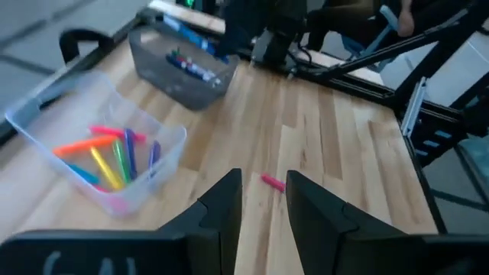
Laterally, the pink marker at pixel 97,129 lies away from the gripper tips by 25.5cm left.
The fingertips would draw level with the pink marker at pixel 97,129 after a forward move of 28.6cm.
